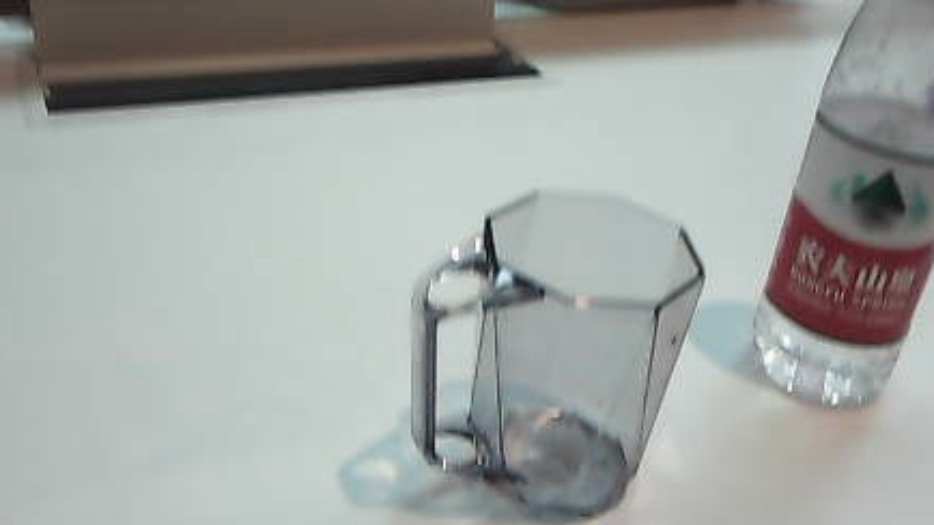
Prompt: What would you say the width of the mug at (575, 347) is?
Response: It measures about 10 centimeters.

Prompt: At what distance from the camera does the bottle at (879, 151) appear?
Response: Depth: 39 centimeters.

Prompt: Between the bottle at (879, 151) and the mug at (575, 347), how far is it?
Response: It's about 16 centimeters.

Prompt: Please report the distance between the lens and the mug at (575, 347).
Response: I'd estimate 33 centimeters.

